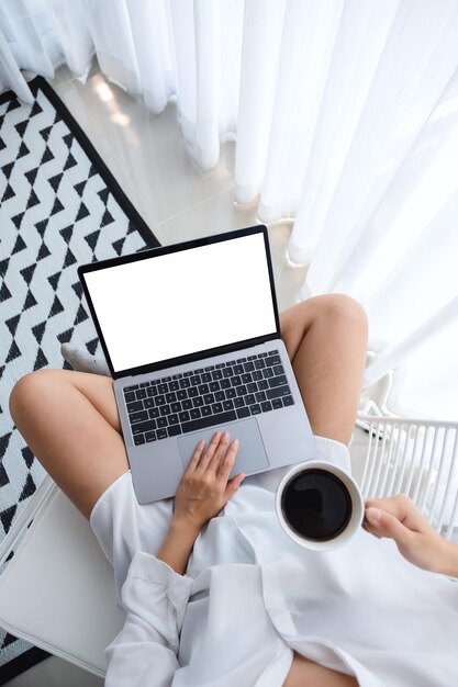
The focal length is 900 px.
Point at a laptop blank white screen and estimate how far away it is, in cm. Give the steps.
Pixel: (183, 302)
Edge pixels: (100, 322), (269, 282)
Span in pixels = √((269 - 100)² + (322 - 282)²) = 174 px
Physical span ≈ 26.5 cm
Depth = focal length × physical span / span in pixels = 900 × 26.5 / 174 = 137.1 cm
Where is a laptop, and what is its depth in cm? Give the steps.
Pixel: (197, 357)
Edge pixels: (166, 247), (232, 475)
Span in pixels = √((232 - 166)² + (475 - 247)²) = 237 px
Physical span ≈ 36.6 cm
Depth = focal length × physical span / span in pixels = 900 × 36.6 / 237 = 139.0 cm
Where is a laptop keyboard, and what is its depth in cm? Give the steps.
Pixel: (207, 396)
Edge pixels: (130, 416), (286, 379)
Span in pixels = √((286 - 130)² + (416 - 379)²) = 160 px
Physical span ≈ 24.9 cm
Depth = focal length × physical span / span in pixels = 900 × 24.9 / 160 = 140.1 cm
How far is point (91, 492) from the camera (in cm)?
130.5
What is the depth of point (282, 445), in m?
1.36
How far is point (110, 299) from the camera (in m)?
1.35
